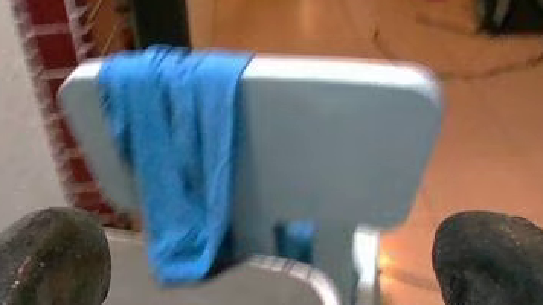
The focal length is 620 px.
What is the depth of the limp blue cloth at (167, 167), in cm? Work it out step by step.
Real size ~ 24.8 cm
Opposite edges: (161, 282), (175, 49)
Size in the image = sqrt((175 - 161)**2 + (282 - 49)**2) = 233 px
Depth = focal length * real size / size in the image = 620 * 24.8 / 233 = 66.0 cm
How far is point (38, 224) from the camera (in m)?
0.087
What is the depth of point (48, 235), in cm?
8.4
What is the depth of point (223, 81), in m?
0.584
